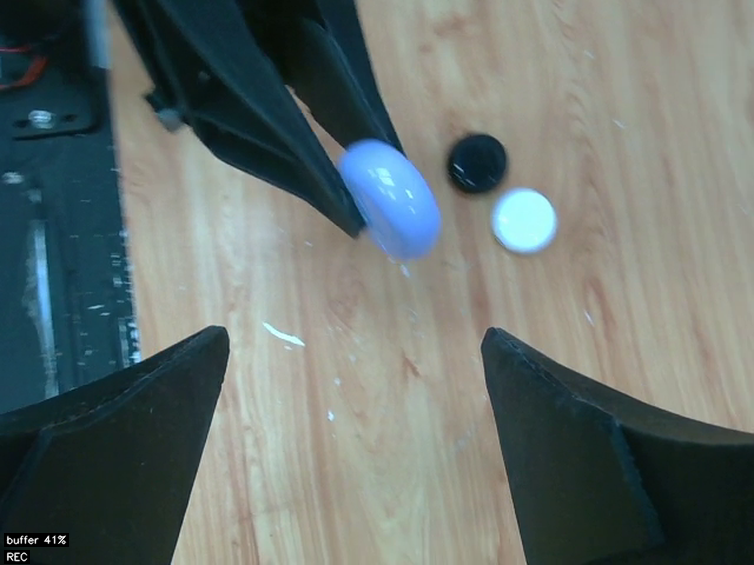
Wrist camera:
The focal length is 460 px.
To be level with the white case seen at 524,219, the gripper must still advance 18.0 cm.
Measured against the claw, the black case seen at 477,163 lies right.
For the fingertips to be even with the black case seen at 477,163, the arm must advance 21.5 cm.
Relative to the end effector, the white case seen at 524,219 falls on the right.
